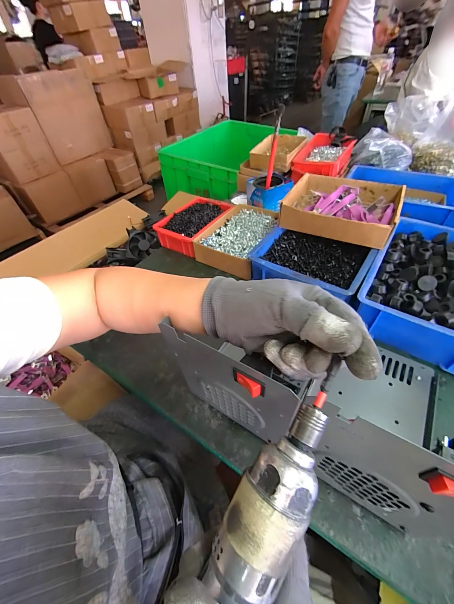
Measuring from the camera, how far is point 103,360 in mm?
445

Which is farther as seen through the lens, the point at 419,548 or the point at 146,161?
the point at 146,161

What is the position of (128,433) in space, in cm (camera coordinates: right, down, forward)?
(-18.5, 24.7, 46.9)

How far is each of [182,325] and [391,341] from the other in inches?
14.91

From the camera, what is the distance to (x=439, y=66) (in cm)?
117.2

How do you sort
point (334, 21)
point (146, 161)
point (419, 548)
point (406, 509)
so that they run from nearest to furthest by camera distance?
point (406, 509), point (419, 548), point (334, 21), point (146, 161)

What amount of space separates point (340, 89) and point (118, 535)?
7.694 feet

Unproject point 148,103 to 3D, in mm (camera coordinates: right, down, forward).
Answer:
(-707, -1777, 2295)

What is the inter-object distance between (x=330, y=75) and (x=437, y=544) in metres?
2.330

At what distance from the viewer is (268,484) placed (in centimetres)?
13.9

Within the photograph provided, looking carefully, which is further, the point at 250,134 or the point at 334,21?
the point at 334,21

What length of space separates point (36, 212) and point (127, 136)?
104.8 centimetres

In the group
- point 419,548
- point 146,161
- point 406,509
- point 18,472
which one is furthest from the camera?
point 146,161

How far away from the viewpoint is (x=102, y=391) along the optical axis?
60.6 cm

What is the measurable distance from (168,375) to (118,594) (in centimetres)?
24.3

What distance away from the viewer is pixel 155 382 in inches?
16.27

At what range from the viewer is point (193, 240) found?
59.4 cm

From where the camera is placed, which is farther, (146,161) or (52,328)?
(146,161)

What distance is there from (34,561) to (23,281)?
23.3 centimetres

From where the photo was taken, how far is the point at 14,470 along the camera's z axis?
178 mm

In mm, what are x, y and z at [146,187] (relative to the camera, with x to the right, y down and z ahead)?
(-780, -1105, 2453)

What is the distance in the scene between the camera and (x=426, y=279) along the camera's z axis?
17.04 inches

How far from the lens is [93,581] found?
20.7 cm
